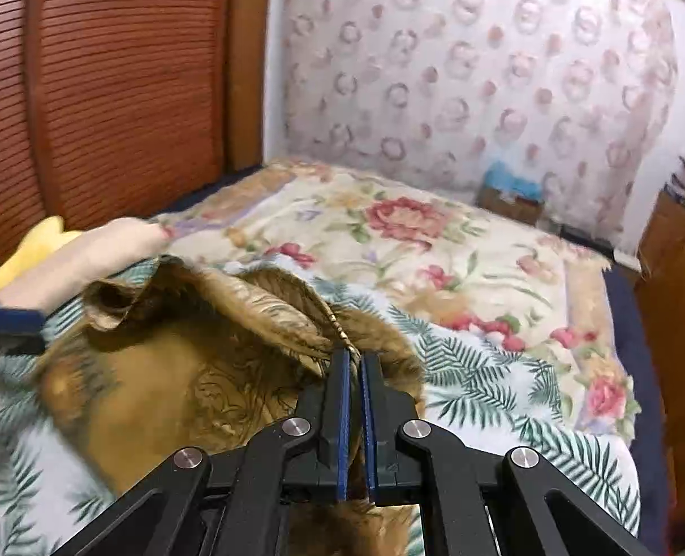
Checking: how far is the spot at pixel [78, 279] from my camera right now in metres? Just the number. 0.31
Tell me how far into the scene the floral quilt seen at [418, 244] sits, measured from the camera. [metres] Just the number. 0.97
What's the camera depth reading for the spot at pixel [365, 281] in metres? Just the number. 0.79
